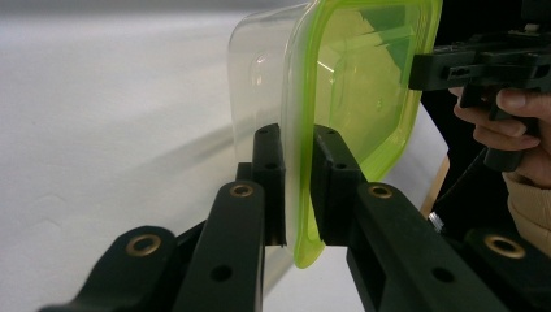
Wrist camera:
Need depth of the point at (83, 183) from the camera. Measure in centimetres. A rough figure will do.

13 cm, roughly.

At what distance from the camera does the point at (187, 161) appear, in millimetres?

I'd estimate 164 mm.

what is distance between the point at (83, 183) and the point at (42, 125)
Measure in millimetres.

It's about 32 mm.

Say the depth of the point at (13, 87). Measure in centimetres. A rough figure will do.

I'd say 13 cm.

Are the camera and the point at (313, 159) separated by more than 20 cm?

no

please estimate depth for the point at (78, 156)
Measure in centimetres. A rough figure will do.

About 13 cm from the camera.

